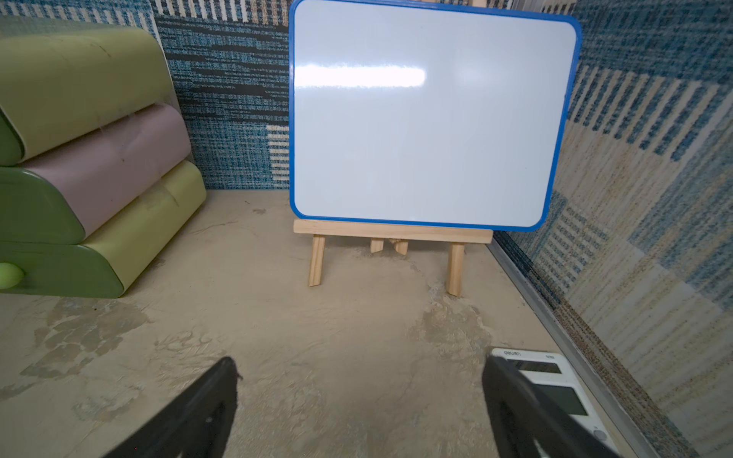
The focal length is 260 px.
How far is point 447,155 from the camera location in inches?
11.24

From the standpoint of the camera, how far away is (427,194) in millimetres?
294

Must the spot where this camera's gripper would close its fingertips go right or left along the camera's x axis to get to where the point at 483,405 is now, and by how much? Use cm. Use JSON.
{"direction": "right", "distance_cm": 11.3}

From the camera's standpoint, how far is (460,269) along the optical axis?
321 millimetres

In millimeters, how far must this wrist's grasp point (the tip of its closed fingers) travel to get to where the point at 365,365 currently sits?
182

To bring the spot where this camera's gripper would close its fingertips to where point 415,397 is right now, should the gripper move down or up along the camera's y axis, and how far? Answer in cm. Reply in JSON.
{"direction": "down", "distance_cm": 9.8}

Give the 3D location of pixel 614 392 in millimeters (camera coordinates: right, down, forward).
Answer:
(290, 178, 295)

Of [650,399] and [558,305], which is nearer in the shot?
[650,399]

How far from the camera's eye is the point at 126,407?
0.709 ft

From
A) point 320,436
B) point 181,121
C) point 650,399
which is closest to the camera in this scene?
point 320,436

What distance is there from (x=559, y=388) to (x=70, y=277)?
19.84 inches

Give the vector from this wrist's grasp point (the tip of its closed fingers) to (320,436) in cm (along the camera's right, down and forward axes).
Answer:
(-3.5, 11.1, 11.7)

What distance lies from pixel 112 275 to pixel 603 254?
1.805 ft

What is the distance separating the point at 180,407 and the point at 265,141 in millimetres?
491

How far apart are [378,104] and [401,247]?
15.3 centimetres

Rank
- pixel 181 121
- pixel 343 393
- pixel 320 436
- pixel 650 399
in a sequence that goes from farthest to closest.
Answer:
1. pixel 181 121
2. pixel 650 399
3. pixel 343 393
4. pixel 320 436

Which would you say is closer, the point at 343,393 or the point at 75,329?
the point at 343,393

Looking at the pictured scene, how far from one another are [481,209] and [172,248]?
1.357 feet

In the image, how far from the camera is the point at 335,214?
0.969ft

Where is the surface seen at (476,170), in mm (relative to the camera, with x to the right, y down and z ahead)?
(128, -59, 289)

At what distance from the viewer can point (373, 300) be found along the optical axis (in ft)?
1.052

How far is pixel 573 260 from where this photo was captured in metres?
0.343

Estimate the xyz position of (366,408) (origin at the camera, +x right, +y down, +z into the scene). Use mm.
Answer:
(4, 152, 230)

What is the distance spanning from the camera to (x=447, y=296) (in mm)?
334

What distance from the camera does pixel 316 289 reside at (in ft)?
1.072

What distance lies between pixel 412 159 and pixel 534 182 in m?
0.144

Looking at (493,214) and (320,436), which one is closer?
(320,436)
